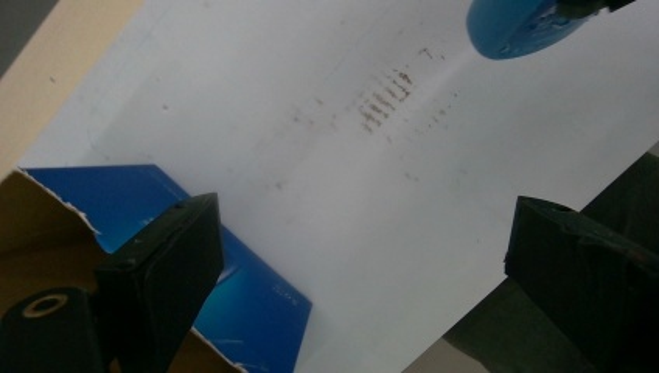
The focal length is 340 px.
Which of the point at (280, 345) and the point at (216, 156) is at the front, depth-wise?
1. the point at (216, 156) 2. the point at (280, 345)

2.

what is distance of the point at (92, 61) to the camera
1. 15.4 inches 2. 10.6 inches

1.

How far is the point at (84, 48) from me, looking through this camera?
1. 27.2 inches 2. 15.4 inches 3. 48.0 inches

2.

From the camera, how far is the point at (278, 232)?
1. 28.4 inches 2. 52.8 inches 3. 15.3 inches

3.

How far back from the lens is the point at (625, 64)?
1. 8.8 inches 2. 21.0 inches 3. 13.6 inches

3.

